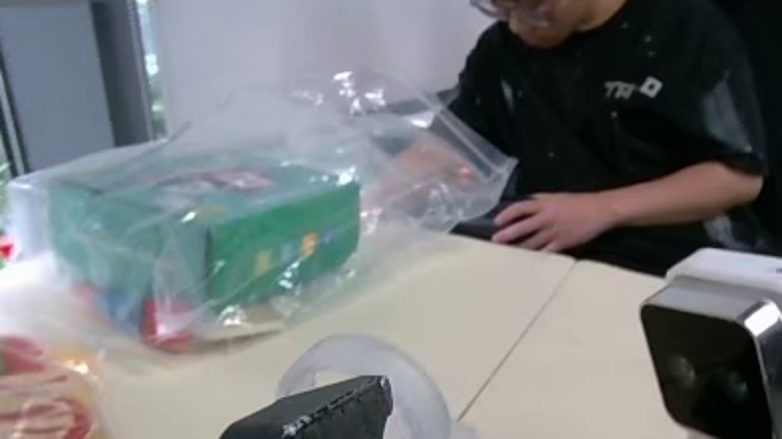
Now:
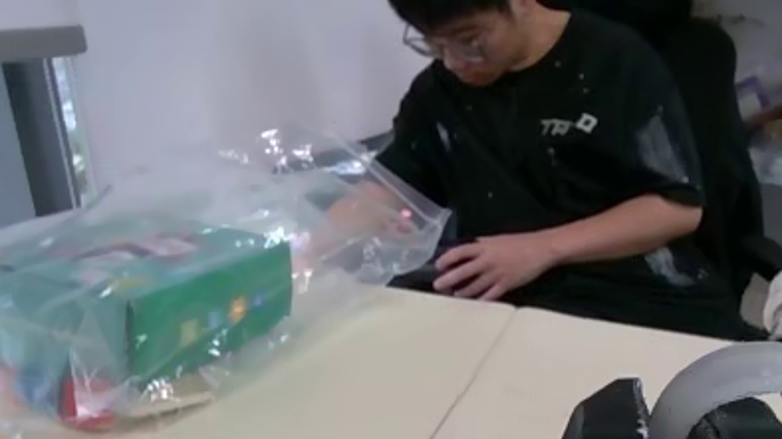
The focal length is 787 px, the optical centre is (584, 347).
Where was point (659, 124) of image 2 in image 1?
[725, 90]
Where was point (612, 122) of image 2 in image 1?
[676, 87]
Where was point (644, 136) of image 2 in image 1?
[708, 102]
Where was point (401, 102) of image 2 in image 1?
[467, 58]
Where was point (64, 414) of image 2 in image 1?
[145, 332]
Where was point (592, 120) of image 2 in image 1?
[656, 84]
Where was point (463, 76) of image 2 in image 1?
[528, 39]
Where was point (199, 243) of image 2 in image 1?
[274, 178]
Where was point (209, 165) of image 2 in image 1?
[285, 104]
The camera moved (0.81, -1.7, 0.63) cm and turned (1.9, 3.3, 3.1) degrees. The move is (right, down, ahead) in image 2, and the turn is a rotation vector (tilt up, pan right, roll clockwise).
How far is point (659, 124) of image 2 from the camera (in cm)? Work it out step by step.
Match in image 1: (725, 90)
Lens distortion: small
Without the rotation = (725, 90) rotated by (-1.9, -3.3, -3.1) degrees = (664, 115)
Parallax in y = 115 - 124 = -9 px, too small to triangulate
Estimated depth: about 107.5 cm
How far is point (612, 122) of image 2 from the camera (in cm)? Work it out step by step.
Match in image 1: (676, 87)
Lens distortion: small
Without the rotation = (676, 87) rotated by (-1.9, -3.3, -3.1) degrees = (616, 113)
Parallax in y = 113 - 122 = -9 px, too small to triangulate
Estimated depth: about 105.8 cm
